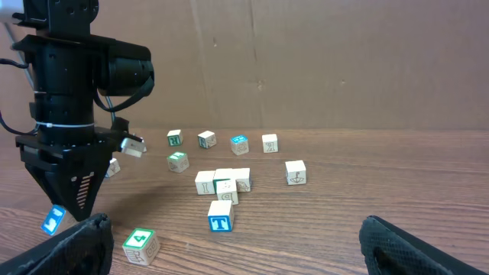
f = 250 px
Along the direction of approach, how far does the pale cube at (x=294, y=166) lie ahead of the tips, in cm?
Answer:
28.6 centimetres
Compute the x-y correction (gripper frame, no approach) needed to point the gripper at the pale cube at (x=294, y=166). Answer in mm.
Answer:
86 millimetres right / 147 millimetres down
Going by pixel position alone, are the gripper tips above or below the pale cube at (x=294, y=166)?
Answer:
below
